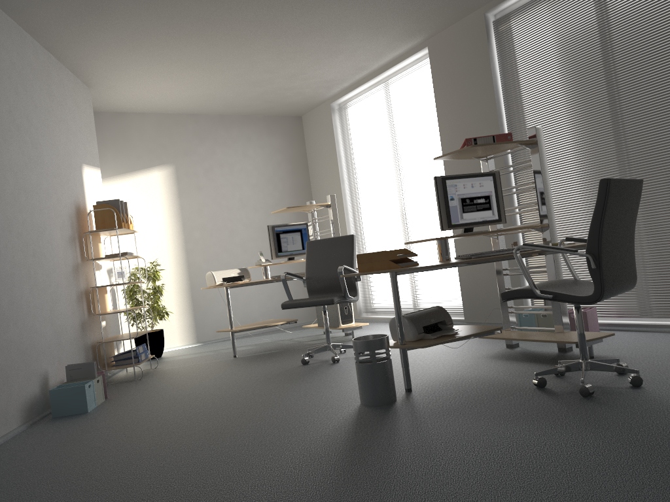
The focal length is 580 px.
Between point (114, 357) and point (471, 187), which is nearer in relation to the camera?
point (471, 187)

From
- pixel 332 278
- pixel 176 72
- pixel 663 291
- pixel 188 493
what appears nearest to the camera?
pixel 188 493

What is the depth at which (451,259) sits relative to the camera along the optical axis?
3916 mm

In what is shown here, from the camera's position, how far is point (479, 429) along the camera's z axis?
2.56 metres

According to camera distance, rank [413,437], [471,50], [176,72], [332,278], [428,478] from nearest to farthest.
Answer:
1. [428,478]
2. [413,437]
3. [332,278]
4. [471,50]
5. [176,72]

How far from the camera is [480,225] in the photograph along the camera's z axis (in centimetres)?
403

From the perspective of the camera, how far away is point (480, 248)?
571 cm

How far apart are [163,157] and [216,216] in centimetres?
99

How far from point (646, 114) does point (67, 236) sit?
15.5 ft

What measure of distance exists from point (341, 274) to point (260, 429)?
1930 mm

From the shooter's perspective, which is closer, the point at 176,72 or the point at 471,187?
the point at 471,187

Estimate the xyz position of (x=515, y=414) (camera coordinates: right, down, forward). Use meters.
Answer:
(0.85, 0.77, 2.72)

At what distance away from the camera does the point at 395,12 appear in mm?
5258

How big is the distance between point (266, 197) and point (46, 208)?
3.68 meters

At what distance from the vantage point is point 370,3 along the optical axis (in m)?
5.00

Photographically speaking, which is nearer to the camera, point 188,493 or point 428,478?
point 428,478

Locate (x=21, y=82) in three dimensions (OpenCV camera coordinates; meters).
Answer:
(-2.42, -1.31, 4.49)

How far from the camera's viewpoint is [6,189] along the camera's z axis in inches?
158

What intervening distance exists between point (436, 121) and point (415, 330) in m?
3.47

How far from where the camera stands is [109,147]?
277 inches

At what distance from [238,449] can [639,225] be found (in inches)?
134

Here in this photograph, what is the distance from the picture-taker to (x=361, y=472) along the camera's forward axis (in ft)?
7.33

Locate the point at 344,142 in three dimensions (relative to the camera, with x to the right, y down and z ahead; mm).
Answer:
(126, -1449, 7716)
